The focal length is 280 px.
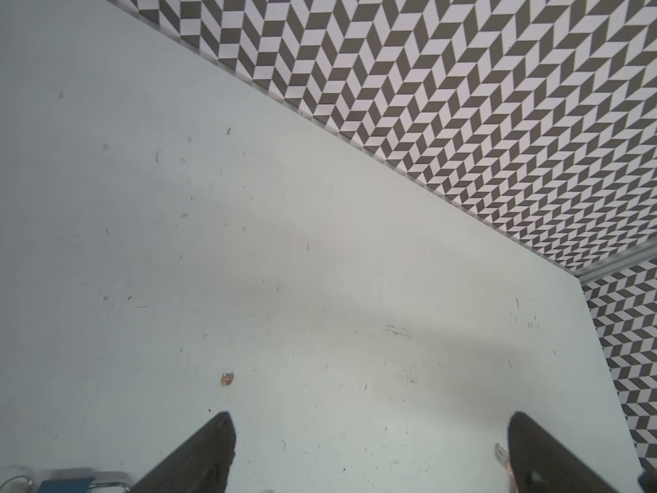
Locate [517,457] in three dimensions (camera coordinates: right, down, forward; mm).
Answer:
(58, 61, 73)

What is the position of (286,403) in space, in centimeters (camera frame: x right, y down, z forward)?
(-3.9, 14.2, 26.1)

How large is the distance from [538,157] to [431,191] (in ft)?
0.639

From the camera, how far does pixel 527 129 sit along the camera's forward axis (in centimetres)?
44.0

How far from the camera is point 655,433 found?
0.462 m

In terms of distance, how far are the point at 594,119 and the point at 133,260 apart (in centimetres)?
65.0

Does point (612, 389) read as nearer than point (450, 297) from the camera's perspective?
No

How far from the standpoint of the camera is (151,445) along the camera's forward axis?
0.709ft

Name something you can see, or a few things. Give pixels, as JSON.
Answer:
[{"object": "small blue padlock", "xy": [66, 486]}]

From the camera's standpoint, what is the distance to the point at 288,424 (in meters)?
0.254

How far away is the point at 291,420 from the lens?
0.256 m

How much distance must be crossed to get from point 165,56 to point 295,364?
39.4cm

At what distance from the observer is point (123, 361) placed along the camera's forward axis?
0.772 feet

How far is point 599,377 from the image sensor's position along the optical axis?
49.3 centimetres

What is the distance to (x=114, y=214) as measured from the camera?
28.6 centimetres

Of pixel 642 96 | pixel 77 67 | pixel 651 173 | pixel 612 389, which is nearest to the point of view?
pixel 77 67

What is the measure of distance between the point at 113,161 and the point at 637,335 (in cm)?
100.6

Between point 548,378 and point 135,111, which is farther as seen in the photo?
point 548,378
